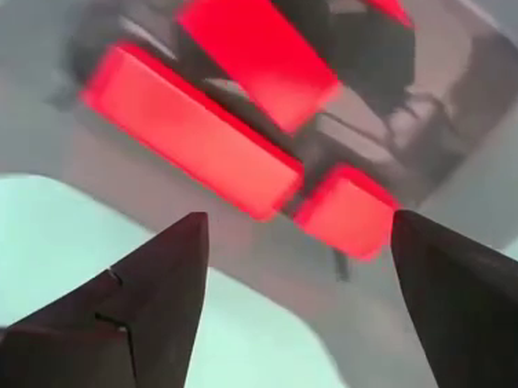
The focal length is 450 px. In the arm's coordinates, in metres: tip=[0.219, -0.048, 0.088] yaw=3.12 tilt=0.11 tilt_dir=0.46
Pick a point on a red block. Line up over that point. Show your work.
Red block: pixel (138, 92)
Where the gripper would land: (315, 117)
Error right in the image: about -0.070 m
Error up in the image: about 0.013 m
Image right, in the arm's axes = (cos(yaw), sin(yaw)) = (cos(3.12), sin(3.12)) = (-1.000, 0.022)
Image up, in the arm's axes = (-sin(yaw), cos(yaw)) = (-0.022, -1.000)
Move = error right * image right + error up * image up = -0.070 * (-1.000, 0.022) + 0.013 * (-0.022, -1.000) = (0.070, -0.015) m
Target = tip + move = (0.219, -0.048) + (0.070, -0.015) = (0.289, -0.063) m
Length of the move = sqrt(0.070^2 + (-0.015)^2) = 0.072 m
Already lined up (within 0.02 m)? 0.072 >= 0.02, so no
